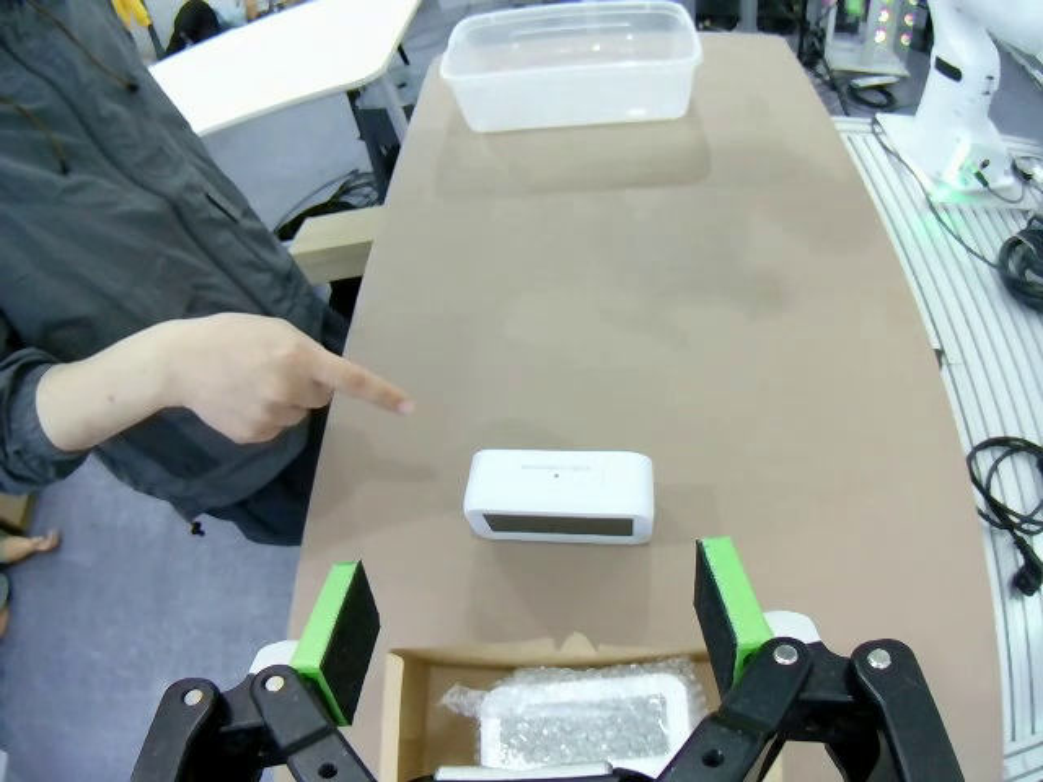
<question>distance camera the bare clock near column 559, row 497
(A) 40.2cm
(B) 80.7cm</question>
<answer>(A) 40.2cm</answer>
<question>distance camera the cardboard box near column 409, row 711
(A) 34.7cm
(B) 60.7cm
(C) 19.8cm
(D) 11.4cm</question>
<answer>(A) 34.7cm</answer>
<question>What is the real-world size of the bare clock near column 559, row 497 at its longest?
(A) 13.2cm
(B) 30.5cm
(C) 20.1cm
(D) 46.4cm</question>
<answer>(A) 13.2cm</answer>
